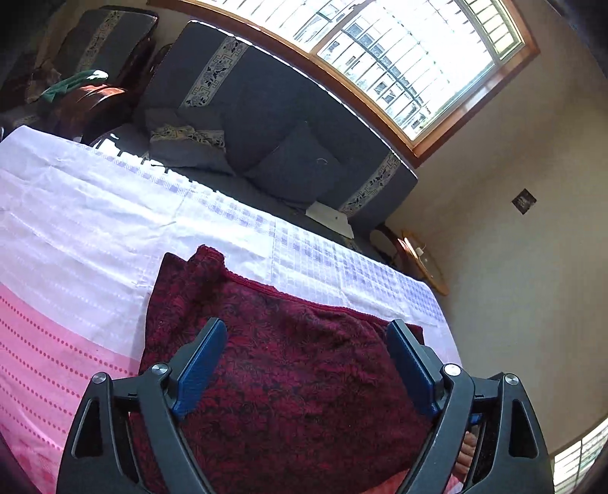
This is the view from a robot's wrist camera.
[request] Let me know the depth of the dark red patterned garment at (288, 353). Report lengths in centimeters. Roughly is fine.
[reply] 22cm
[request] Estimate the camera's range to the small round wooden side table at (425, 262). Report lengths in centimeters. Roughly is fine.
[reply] 135cm
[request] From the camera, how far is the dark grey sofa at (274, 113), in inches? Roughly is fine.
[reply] 36in
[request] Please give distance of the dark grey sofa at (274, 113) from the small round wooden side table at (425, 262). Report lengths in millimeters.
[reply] 1212mm
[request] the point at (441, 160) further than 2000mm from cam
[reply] No
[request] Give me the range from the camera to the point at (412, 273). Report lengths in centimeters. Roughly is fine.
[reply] 126cm
